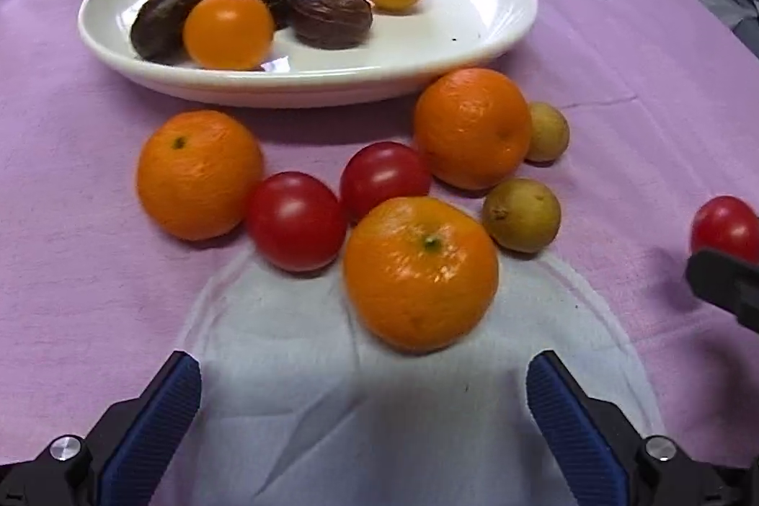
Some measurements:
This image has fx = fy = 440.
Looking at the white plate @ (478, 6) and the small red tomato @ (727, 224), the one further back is the white plate.
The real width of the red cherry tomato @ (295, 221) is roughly 2.7 centimeters.
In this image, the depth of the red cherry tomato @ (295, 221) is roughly 12.7 centimeters.
